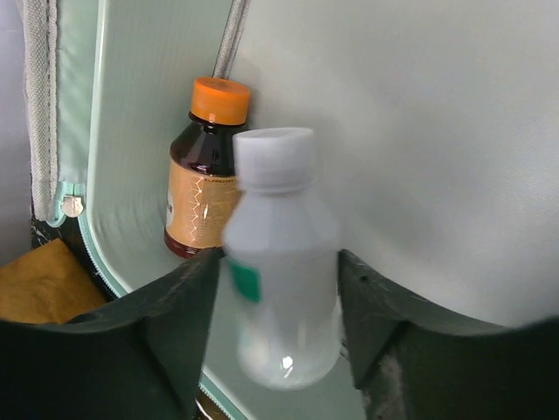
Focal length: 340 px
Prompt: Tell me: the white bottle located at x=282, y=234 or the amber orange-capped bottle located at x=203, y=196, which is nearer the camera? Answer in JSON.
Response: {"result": "white bottle"}

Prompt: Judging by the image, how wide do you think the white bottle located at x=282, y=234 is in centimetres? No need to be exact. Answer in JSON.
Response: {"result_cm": 4}

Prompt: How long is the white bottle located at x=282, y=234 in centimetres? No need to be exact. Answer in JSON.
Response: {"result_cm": 11}

